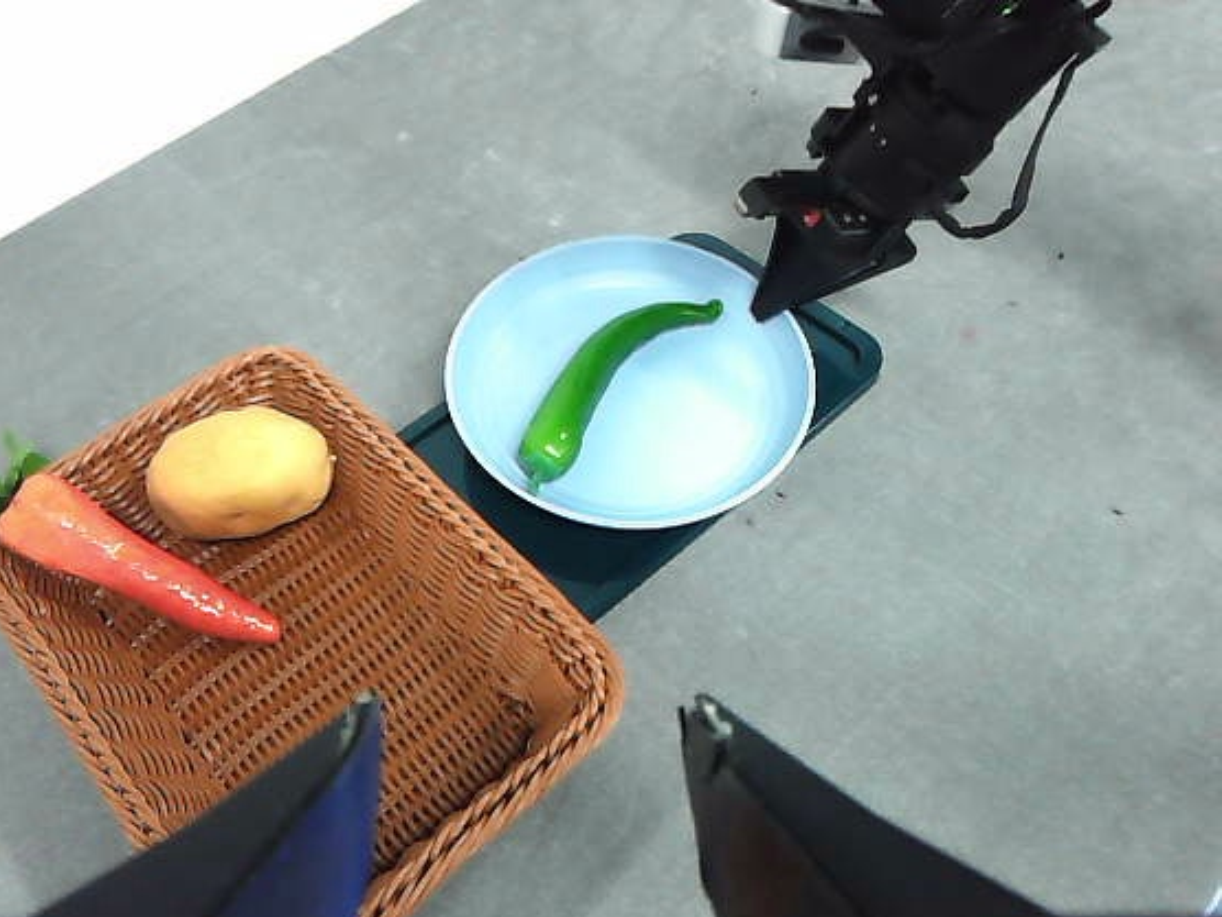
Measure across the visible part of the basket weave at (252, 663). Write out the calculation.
Real size ≈ 19.6 cm
Opposite edges: (106, 796), (445, 489)
Size in the image = √((445 − 106)² + (796 − 489)²) = 457 px
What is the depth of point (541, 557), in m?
0.522
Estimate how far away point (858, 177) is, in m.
0.502
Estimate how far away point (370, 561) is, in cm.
51.7
